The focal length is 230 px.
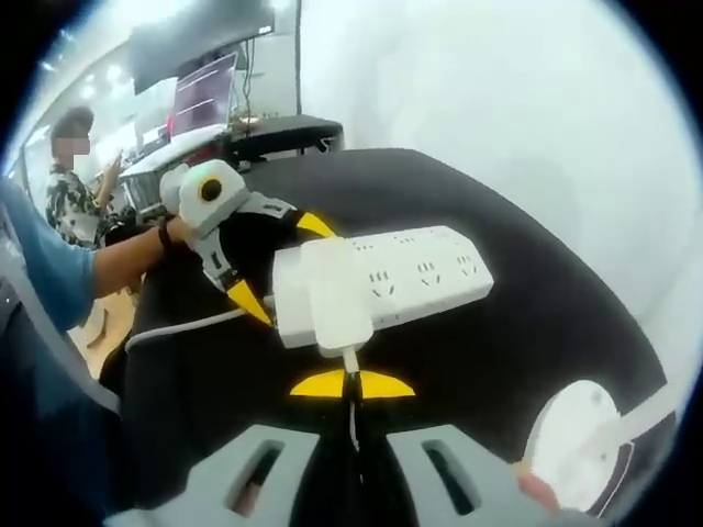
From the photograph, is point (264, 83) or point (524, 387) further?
point (264, 83)

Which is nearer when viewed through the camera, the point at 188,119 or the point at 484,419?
the point at 484,419

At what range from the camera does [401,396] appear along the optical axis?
8.0 centimetres

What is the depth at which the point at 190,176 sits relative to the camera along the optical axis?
0.562 ft

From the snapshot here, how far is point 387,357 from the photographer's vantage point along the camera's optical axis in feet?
0.557

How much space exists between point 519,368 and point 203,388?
0.265m

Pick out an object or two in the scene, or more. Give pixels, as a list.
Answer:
- thin white lamp cord [350, 368]

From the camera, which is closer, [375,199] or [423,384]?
[423,384]

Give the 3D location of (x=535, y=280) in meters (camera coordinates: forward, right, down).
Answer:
(0.232, 0.236, 0.019)

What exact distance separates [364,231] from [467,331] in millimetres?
177

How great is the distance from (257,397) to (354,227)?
0.757 feet

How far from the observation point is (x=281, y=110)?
1.936 meters

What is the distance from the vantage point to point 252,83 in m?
1.648

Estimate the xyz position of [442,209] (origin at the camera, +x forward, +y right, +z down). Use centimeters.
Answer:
(35.5, 14.7, -9.3)

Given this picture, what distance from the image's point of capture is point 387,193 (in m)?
0.389

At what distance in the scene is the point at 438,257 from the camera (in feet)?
0.687

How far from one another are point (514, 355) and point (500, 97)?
517 mm

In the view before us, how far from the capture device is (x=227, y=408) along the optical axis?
130 mm
